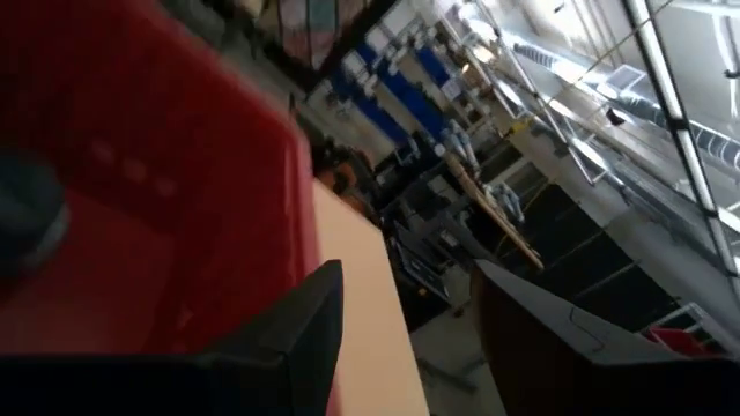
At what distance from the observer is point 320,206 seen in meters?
0.853

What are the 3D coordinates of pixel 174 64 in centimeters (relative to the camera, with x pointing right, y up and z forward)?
(-17.3, 12.7, 32.4)

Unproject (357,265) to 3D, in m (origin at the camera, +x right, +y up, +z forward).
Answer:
(-0.031, -0.119, 0.804)

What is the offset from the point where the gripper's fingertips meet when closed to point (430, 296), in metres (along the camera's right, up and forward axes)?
(0.328, -0.487, 2.073)

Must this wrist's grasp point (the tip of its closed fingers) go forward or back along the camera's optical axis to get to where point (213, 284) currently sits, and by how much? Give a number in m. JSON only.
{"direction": "forward", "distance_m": 0.197}

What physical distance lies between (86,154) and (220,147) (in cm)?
11.8

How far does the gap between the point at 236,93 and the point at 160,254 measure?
0.194 m

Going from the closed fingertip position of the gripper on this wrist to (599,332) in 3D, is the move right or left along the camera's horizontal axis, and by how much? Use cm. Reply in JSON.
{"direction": "right", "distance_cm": 2.9}

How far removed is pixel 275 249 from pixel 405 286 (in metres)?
1.886

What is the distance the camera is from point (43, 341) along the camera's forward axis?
0.282 metres

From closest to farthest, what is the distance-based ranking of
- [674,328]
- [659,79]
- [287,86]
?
1. [659,79]
2. [674,328]
3. [287,86]

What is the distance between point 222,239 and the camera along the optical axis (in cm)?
34.6

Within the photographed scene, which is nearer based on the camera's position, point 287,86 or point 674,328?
point 674,328

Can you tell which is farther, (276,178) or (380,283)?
(380,283)

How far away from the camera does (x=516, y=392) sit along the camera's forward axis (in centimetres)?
7.8

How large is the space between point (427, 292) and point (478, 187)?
1423 millimetres

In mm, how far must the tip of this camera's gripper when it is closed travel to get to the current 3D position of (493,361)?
32

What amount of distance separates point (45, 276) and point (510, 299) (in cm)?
38.1

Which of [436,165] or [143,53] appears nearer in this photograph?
[143,53]

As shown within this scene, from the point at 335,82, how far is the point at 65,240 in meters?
4.817

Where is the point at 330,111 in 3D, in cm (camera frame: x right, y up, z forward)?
(-53.7, 124.5, 476.0)

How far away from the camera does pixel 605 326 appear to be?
67 millimetres

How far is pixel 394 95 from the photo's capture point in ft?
16.549

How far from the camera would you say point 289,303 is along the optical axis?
7.8 cm

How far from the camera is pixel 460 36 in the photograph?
5.139 m

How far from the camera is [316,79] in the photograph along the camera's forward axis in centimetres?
439.4

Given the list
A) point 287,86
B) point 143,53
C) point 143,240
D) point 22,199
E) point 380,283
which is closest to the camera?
point 22,199
